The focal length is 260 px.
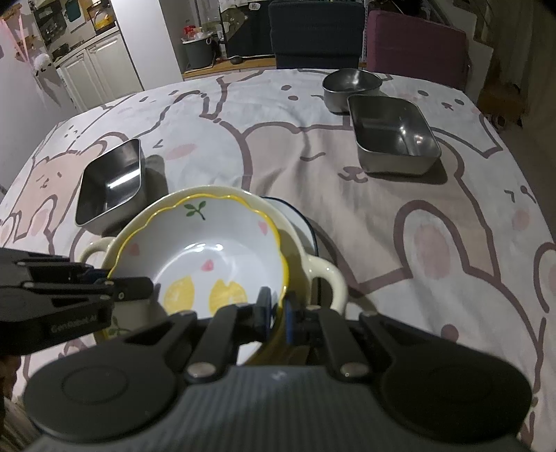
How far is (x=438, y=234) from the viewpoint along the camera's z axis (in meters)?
0.242

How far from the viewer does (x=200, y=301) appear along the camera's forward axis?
0.181 meters

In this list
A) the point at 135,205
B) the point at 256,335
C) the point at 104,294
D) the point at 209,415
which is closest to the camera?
the point at 209,415

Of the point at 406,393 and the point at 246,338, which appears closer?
the point at 406,393

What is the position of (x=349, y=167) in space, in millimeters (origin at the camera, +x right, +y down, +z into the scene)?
(89, -86, 305)

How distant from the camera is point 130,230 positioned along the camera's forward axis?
7.63 inches

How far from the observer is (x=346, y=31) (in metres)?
0.780

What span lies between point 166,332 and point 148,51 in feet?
7.973

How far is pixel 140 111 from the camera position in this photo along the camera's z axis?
0.466 metres

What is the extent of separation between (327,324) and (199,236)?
15.0 centimetres

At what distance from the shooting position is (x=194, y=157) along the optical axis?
34.7 centimetres

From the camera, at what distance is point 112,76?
1.756 m

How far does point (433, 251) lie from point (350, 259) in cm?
9.3

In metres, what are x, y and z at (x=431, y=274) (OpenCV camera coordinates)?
(0.152, 0.038, 0.220)

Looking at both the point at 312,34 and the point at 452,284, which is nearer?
the point at 452,284

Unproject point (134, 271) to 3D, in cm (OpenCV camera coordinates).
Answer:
(-11.7, 2.8, 18.8)

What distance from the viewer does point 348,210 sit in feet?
0.883

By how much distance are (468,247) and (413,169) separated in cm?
11.0

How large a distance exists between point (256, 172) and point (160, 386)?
0.291 metres

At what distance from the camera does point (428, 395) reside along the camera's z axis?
0.135ft

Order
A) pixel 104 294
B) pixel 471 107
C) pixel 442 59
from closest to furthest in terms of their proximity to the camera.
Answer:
1. pixel 104 294
2. pixel 471 107
3. pixel 442 59

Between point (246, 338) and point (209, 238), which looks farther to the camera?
point (209, 238)

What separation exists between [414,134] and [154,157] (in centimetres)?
39.3
